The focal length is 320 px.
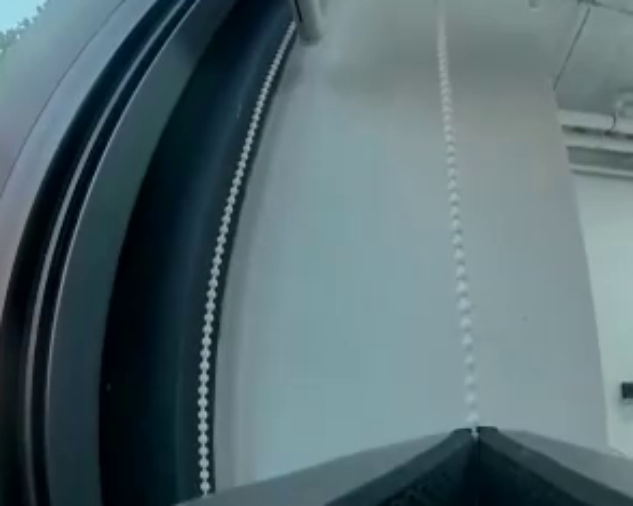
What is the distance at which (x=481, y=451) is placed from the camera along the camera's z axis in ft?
0.266

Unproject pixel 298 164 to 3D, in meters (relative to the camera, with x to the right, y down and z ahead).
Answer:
(-0.014, -0.062, 0.239)

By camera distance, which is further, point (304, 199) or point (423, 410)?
point (304, 199)

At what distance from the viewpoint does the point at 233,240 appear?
22.7cm

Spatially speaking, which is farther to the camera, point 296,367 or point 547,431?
point 296,367

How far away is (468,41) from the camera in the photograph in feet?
0.802

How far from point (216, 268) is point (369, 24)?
255 millimetres

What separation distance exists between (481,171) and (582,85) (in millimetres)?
2099

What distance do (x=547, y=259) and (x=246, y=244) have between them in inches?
7.55

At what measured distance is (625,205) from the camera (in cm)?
142.8

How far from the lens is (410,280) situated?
183mm

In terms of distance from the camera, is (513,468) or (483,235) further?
(483,235)

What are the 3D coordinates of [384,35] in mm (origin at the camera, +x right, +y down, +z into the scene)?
(46, -200, 272)

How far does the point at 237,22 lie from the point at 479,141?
219mm

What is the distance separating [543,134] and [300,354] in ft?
0.735

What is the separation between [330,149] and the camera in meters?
0.236

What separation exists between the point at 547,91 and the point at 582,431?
0.842 ft

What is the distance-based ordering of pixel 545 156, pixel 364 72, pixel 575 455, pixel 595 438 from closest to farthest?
pixel 575 455, pixel 595 438, pixel 545 156, pixel 364 72

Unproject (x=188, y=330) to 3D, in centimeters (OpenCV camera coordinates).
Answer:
(-7.0, 4.0, 18.4)

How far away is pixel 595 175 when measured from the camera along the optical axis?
5.153 ft

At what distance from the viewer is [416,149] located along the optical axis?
21.5cm

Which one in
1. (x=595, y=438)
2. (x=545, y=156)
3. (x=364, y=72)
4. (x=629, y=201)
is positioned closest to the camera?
(x=595, y=438)

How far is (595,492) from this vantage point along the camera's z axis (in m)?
0.040
